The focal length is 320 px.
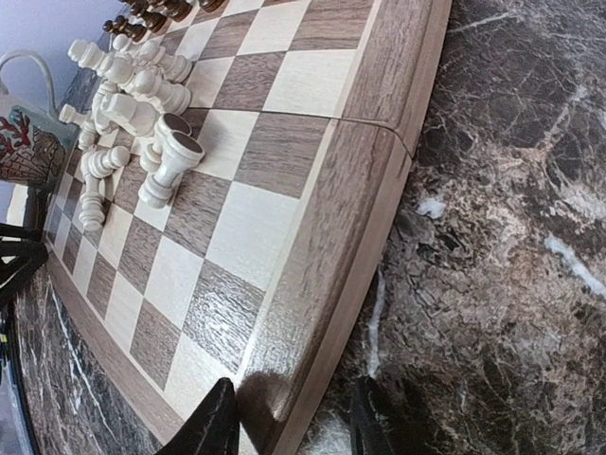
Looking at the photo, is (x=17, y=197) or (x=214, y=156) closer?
(x=214, y=156)

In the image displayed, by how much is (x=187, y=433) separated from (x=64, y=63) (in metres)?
0.634

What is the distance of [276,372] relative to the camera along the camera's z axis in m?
0.090

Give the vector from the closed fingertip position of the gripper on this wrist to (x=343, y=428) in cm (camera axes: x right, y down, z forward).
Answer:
(1.7, 1.9, 0.6)

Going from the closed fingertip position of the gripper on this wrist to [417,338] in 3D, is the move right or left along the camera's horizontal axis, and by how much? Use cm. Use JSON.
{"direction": "right", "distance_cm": 3.9}

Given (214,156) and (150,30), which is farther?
(150,30)

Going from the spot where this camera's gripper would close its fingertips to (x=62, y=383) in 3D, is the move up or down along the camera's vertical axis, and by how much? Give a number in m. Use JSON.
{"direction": "down", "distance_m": 0.092}

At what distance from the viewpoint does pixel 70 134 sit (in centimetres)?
26.7

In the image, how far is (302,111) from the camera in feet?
0.343

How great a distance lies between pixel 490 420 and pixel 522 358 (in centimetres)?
2.2

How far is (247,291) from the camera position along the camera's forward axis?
10.2cm

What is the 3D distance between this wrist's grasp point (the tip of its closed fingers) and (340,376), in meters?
0.020

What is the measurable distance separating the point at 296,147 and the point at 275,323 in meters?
0.056

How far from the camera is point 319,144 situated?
0.323 ft

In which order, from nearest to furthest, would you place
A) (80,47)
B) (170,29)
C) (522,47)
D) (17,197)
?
1. (522,47)
2. (80,47)
3. (170,29)
4. (17,197)

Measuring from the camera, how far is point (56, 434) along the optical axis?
0.225 metres

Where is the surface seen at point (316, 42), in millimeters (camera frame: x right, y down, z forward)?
(8, -69, 108)

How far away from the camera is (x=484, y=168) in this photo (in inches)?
3.73

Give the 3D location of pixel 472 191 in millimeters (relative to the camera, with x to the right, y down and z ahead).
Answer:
(59, -12, 96)

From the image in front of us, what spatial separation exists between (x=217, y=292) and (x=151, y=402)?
0.214 ft

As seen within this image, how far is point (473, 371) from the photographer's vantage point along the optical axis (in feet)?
0.273

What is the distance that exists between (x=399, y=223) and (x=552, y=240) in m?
0.053

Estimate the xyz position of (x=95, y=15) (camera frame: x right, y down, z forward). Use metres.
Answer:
(-0.346, -0.370, 0.407)

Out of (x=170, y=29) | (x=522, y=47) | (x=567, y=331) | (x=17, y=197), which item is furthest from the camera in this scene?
(x=17, y=197)

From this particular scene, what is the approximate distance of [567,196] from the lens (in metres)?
0.078

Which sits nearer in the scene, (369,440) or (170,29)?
(369,440)

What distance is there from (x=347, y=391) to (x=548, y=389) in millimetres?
68
